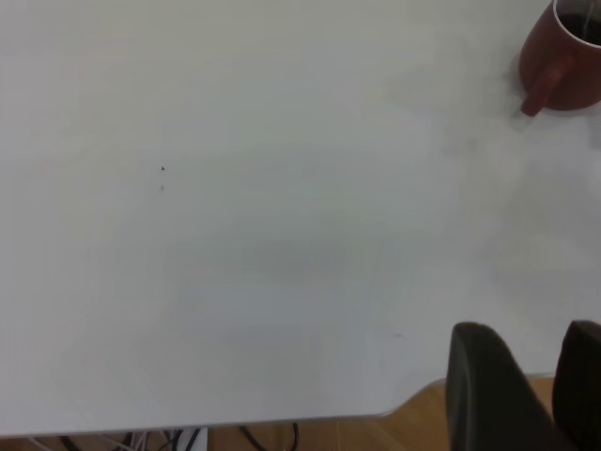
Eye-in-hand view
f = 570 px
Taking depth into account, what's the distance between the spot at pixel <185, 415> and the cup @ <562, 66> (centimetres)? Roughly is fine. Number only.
43

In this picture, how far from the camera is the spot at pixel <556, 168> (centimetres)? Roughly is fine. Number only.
54

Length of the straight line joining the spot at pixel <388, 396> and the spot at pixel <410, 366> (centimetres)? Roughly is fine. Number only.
3

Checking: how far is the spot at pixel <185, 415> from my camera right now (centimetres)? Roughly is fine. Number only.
44

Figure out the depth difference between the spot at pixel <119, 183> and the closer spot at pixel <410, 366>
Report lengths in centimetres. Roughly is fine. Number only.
7

